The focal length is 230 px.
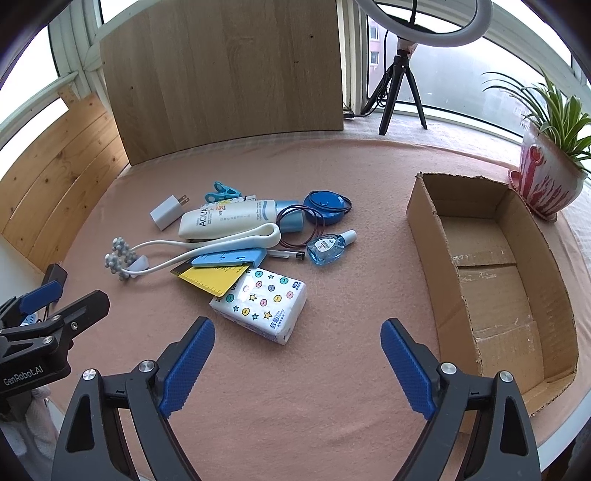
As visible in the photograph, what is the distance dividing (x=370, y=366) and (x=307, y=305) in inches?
3.21

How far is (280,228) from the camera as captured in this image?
245 mm

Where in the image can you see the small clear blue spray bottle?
[329, 246]

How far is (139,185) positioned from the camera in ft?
1.26

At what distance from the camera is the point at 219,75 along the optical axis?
32.2 cm

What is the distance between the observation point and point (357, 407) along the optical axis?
15.3cm

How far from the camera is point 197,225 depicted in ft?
0.76

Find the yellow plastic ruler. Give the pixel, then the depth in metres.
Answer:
(212, 276), 0.208 metres

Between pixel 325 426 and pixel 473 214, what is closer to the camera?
pixel 325 426

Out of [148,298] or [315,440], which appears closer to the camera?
[315,440]

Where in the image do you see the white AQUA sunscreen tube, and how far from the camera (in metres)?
[227,218], 0.235 metres

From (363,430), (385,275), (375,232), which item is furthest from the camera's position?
(375,232)

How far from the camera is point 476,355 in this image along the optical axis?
10.7 centimetres

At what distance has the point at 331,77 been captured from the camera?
323mm

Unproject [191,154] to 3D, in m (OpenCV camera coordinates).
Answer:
(-0.225, -0.219, 0.418)

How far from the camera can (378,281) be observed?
0.22 m

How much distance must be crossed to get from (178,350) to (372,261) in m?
0.20

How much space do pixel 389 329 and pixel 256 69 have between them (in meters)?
0.46

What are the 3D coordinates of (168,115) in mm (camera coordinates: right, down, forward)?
(-284, -312, 376)

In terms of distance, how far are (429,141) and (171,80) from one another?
0.56 m

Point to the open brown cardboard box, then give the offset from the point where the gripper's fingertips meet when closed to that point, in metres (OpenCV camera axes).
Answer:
[424, 206], offset (0.125, -0.086, 0.067)
